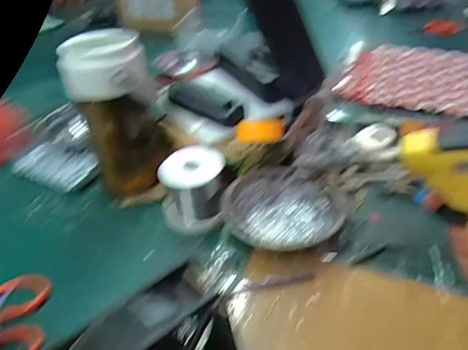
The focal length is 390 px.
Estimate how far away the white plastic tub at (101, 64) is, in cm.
41.6
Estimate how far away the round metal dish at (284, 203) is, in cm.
43.0
